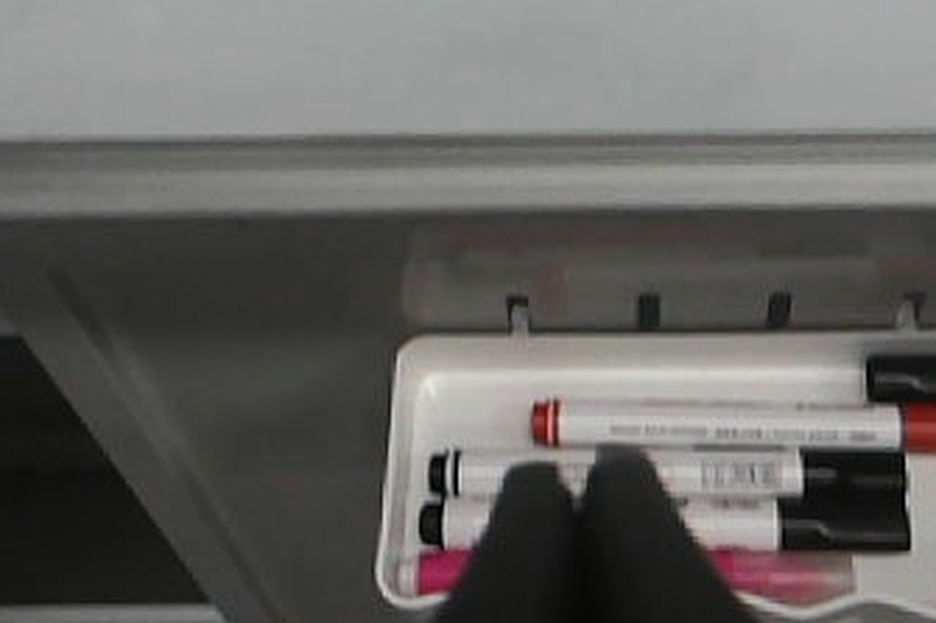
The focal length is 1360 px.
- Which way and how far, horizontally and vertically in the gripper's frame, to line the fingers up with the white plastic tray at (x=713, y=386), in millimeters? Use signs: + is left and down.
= (-44, 136)
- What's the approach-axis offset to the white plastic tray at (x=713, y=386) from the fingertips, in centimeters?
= 27.5
